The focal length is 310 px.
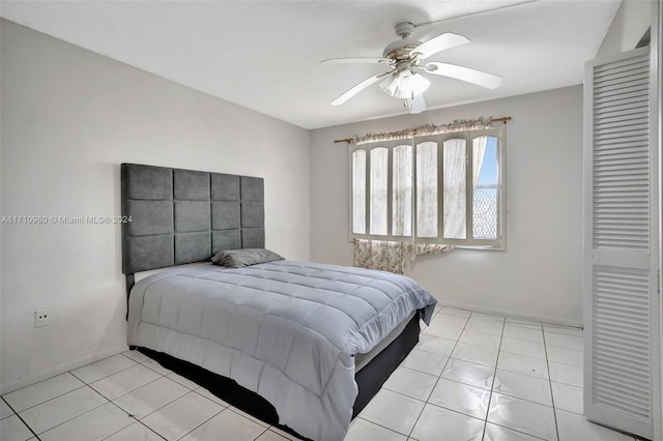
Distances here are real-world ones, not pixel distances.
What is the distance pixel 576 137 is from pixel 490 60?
4.54ft

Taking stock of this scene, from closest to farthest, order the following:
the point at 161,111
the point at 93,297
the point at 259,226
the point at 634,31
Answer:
the point at 634,31
the point at 93,297
the point at 161,111
the point at 259,226

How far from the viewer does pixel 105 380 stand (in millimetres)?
2277

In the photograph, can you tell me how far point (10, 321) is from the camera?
212 centimetres

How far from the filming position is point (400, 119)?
420 centimetres

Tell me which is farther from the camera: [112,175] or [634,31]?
[112,175]

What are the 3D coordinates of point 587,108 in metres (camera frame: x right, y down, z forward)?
(1.49, -0.65, 1.81)

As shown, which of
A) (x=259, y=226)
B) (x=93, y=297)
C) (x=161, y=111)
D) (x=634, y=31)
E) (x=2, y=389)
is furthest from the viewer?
(x=259, y=226)

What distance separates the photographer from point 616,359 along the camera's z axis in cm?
172

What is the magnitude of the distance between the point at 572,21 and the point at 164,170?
3.42 meters

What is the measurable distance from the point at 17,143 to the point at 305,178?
3.30m

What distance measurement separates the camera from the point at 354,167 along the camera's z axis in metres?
4.57

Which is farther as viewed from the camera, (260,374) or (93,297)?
(93,297)

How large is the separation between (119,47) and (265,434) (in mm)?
2949

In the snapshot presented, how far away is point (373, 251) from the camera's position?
4.38 meters

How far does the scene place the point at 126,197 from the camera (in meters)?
2.67

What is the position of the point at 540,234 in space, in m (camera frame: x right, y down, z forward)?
(2.29, 0.15, 3.42)

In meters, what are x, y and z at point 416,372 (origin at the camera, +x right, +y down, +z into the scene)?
(0.66, 1.17, 2.39)

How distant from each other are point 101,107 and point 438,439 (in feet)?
11.2

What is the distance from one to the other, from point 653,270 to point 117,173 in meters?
3.68

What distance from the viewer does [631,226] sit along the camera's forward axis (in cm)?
167

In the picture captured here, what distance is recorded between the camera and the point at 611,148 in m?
1.73

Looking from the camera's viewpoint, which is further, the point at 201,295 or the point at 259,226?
the point at 259,226
